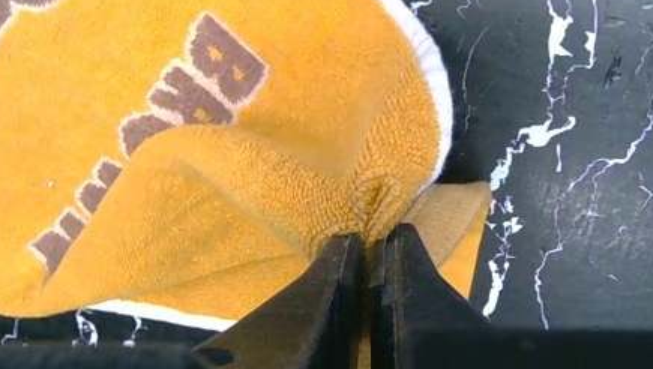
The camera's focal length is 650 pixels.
Q1. Find the distance between the spot at pixel column 569, row 311 and the camera.
A) 5.4 inches B) 10.6 inches C) 7.5 inches
A1. B) 10.6 inches

Q2. is the camera less than 7 inches away from the spot at pixel column 18, row 50
A) No B) Yes
A2. A) No

Q3. Guess how far the spot at pixel column 455, row 126 is from the lens.
A) 10.2 inches B) 20.5 inches
A3. A) 10.2 inches

Q4. the camera and the spot at pixel column 346, row 18 more than 20 inches apart?
A) No B) Yes
A4. A) No

Q5. From the camera, how far is the spot at pixel column 590, row 213?
A) 10.1 inches B) 19.6 inches
A5. A) 10.1 inches

Q6. How far does the spot at pixel column 176, row 38 lie from the point of view of this shot?
A) 10.8 inches B) 21.9 inches C) 5.4 inches D) 44.1 inches
A6. A) 10.8 inches

Q7. Give me the range from the camera to the spot at pixel column 490, row 239.
A) 21.6 inches B) 10.6 inches C) 43.9 inches D) 89.5 inches
A7. B) 10.6 inches

